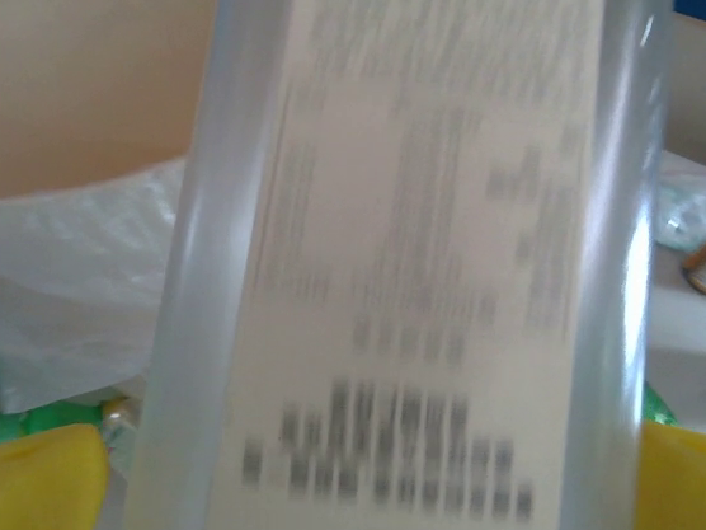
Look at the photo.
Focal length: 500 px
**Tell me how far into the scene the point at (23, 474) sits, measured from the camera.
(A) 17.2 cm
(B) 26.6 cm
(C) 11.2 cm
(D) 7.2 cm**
D

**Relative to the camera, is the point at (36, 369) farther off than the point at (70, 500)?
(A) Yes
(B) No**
A

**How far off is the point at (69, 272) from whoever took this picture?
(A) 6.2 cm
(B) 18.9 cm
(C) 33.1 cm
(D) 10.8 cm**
B

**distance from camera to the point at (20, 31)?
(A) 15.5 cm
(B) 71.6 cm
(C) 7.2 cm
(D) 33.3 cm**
D

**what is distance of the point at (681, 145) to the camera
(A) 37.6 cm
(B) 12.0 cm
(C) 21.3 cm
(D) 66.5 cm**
D

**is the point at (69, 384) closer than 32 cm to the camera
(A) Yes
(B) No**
A

